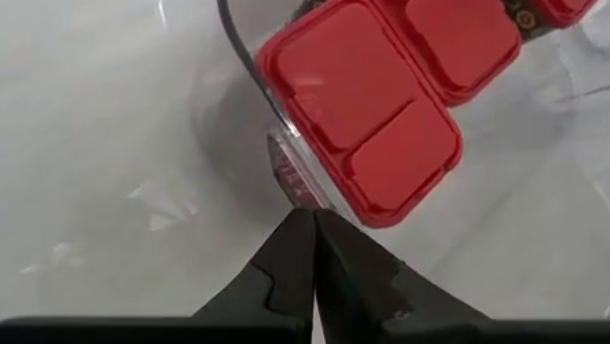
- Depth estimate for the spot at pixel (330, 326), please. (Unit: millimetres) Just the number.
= 89
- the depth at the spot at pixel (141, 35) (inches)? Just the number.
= 7.7
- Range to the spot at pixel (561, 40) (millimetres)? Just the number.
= 309
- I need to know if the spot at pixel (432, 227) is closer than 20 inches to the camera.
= Yep
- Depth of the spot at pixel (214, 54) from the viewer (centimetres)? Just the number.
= 20.8
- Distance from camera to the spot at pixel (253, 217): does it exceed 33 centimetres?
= Nope
